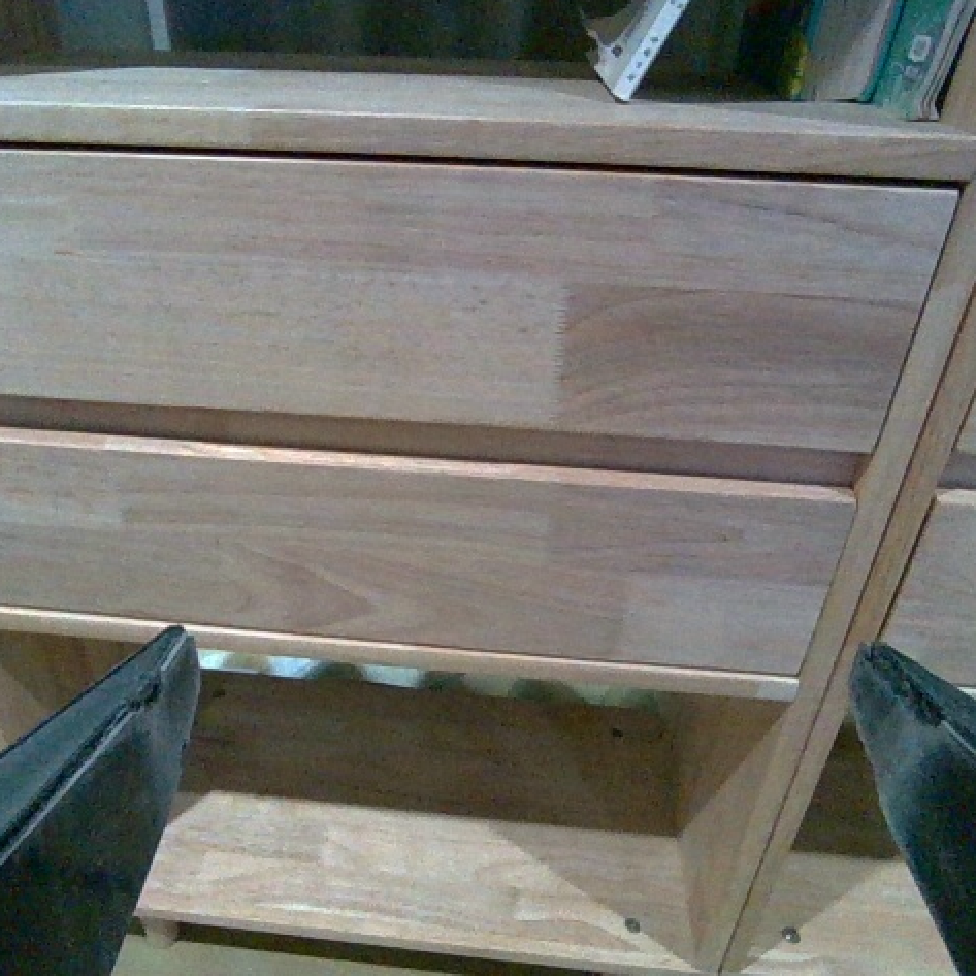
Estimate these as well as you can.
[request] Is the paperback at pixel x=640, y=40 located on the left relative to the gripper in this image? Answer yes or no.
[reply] no
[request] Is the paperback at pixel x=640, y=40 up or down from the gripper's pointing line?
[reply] up
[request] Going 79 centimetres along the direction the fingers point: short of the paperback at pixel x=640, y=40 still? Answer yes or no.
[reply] no
